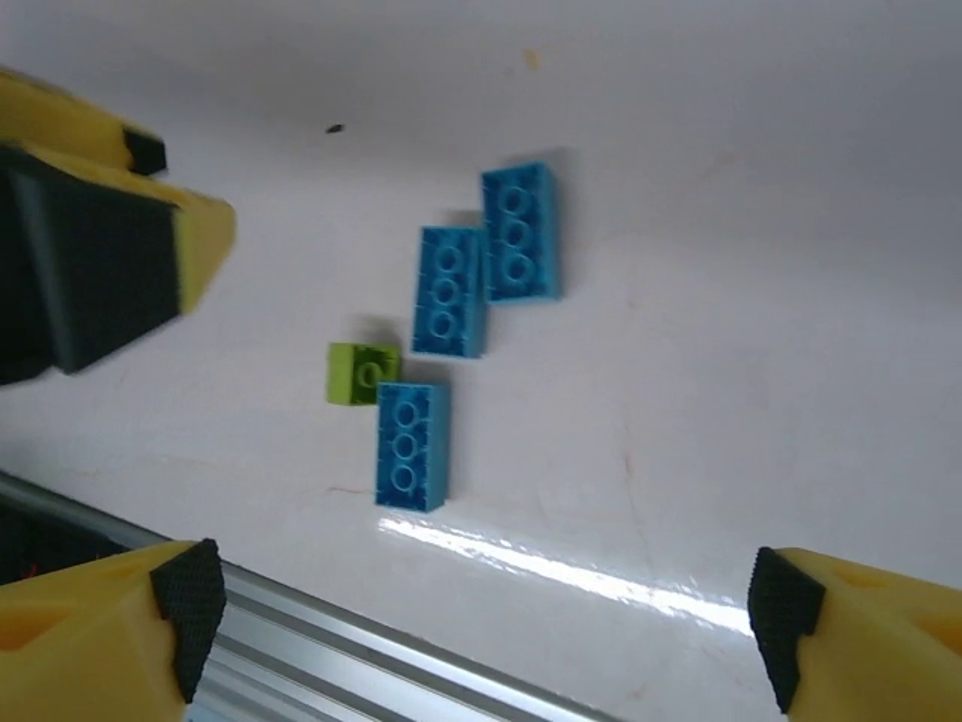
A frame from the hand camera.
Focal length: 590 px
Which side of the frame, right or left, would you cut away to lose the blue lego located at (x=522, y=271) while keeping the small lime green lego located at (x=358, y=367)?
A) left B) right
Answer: B
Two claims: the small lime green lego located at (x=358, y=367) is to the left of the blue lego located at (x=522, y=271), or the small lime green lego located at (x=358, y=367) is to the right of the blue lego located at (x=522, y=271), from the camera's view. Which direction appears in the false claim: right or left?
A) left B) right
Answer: B
